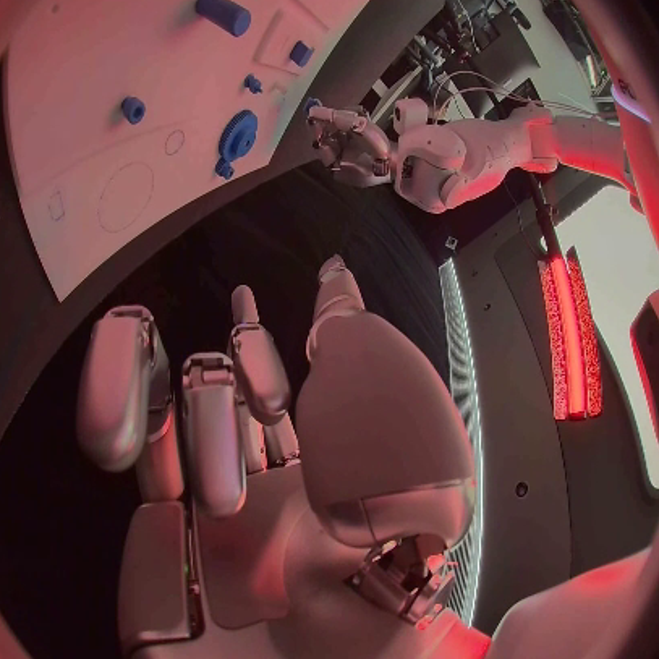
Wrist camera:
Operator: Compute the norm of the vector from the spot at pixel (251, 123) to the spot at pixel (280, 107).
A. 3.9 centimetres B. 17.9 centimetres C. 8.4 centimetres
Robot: C.
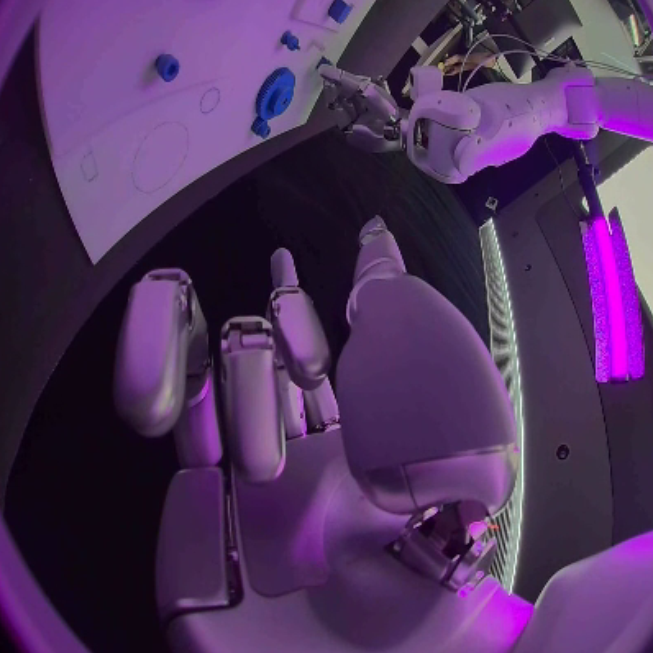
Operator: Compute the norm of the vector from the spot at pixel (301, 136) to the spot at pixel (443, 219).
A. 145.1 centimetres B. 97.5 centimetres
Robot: A.
